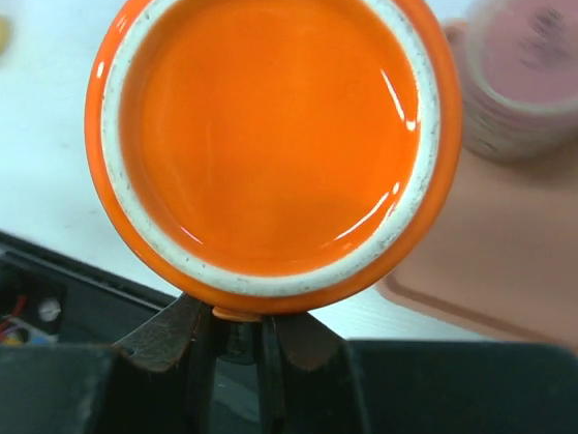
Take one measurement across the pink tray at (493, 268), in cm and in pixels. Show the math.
Real span ≈ 13.3 cm
Edge pixels: (478, 156), (478, 330)
Span in pixels = 330 − 156 = 174 px
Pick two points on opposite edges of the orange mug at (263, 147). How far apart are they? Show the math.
Real span ≈ 8.0 cm
Edge pixels: (87, 147), (459, 147)
Span in pixels = 459 − 87 = 372 px
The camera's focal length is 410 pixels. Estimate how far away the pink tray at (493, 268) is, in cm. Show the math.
Depth = focal length × real span / span in pixels = 410 × 13.3 / 174 = 31.3 cm
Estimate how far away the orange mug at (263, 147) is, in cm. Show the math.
Depth = focal length × real span / span in pixels = 410 × 8.0 / 372 = 8.8 cm
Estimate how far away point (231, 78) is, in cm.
9.3
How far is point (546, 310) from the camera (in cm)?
29.7
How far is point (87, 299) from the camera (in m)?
0.505
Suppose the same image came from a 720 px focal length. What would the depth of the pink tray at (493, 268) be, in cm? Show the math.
Depth = focal length × real span / span in pixels = 720 × 13.3 / 174 = 55.0 cm
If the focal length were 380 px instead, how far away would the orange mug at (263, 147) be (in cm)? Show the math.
Depth = focal length × real span / span in pixels = 380 × 8.0 / 372 = 8.2 cm
